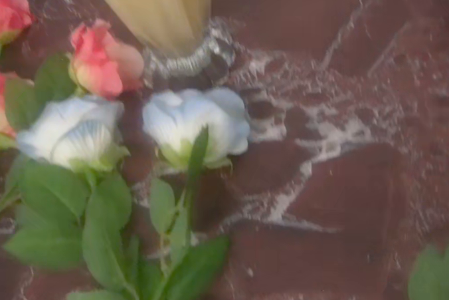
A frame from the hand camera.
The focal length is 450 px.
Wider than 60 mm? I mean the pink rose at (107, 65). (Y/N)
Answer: Y.
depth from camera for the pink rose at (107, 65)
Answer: Approx. 399 mm.
